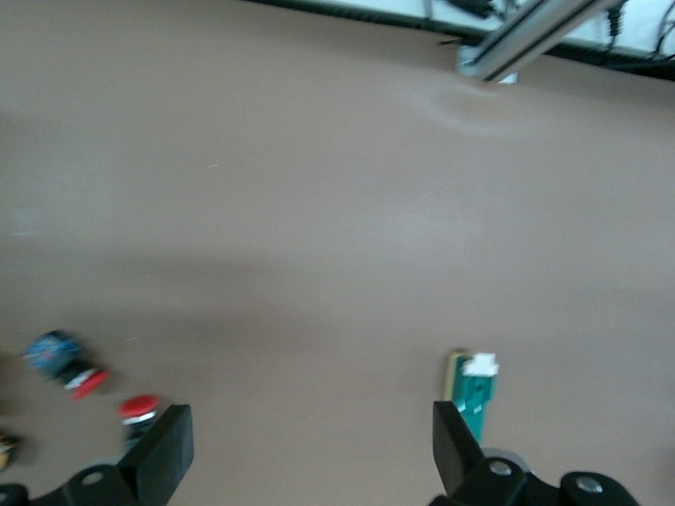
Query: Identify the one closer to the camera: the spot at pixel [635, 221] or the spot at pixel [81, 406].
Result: spot at pixel [81, 406]
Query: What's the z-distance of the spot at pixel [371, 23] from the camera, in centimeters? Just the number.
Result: 49.6
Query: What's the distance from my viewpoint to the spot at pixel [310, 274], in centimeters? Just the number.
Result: 50.7
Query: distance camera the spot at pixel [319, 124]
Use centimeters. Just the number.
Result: 49.6
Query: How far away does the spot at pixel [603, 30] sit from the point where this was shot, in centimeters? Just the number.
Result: 53.7
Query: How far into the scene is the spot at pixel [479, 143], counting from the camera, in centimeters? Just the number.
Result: 52.4
